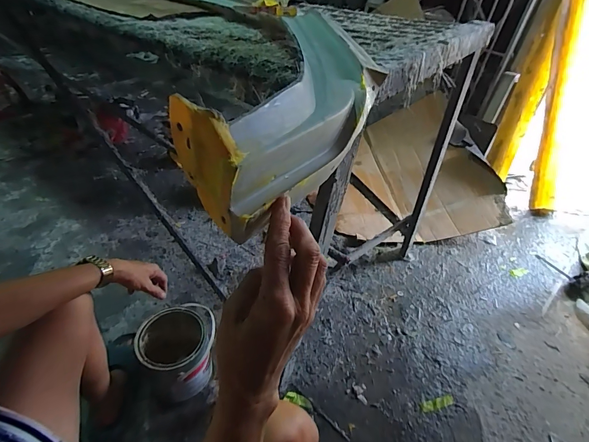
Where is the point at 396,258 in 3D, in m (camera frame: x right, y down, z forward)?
(0.395, 0.145, 1.319)

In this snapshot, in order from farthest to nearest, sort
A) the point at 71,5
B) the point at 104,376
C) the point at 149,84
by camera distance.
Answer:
the point at 149,84
the point at 71,5
the point at 104,376

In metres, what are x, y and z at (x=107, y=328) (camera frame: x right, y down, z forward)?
(-0.565, 0.324, 1.030)

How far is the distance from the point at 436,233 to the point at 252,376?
1308mm

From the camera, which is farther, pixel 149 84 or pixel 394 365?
pixel 149 84

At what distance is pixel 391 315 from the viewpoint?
113.3 cm

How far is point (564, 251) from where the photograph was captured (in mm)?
1424

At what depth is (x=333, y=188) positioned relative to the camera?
539 millimetres

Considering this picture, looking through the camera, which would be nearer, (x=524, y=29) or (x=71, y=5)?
(x=71, y=5)

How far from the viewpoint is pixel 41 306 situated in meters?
0.50

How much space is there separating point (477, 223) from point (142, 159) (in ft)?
5.06

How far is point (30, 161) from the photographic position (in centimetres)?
159.6

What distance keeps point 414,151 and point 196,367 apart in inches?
55.81

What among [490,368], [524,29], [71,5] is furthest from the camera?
[524,29]

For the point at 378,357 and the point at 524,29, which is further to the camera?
the point at 524,29

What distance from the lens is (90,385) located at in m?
0.68

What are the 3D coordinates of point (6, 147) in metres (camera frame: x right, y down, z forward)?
(-1.393, -0.357, 1.652)

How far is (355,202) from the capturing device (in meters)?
1.52

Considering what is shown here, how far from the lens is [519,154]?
1.80 meters

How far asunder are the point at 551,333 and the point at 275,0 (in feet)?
4.19

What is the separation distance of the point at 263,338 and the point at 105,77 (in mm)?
2671

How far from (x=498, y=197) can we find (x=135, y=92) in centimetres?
216.4

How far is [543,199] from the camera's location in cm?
156.0
